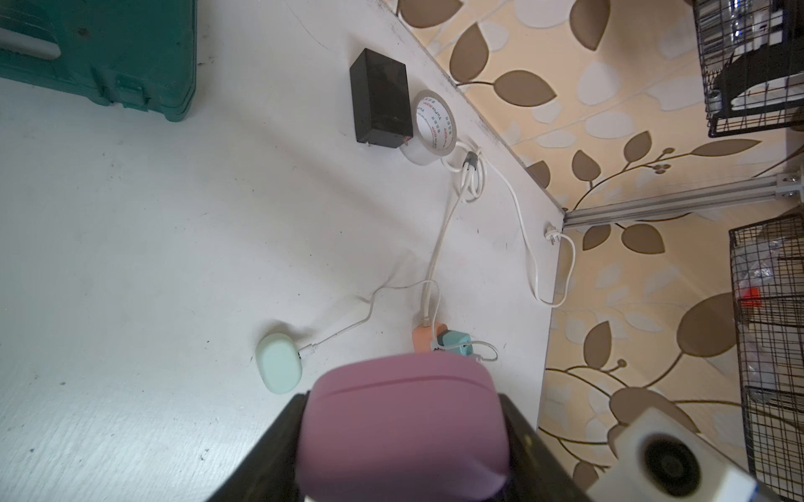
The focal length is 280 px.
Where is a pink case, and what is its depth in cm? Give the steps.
Position in the image: (403, 434)
Edges: (301, 426), (504, 426)
Apparent size = 504 - 301 = 203 px
True size: about 5.4 cm
Depth = focal length * true size / apparent size = 280 * 5.4 / 203 = 7.4 cm
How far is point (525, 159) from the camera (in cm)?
69.4
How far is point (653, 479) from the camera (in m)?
0.14
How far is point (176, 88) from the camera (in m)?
0.24
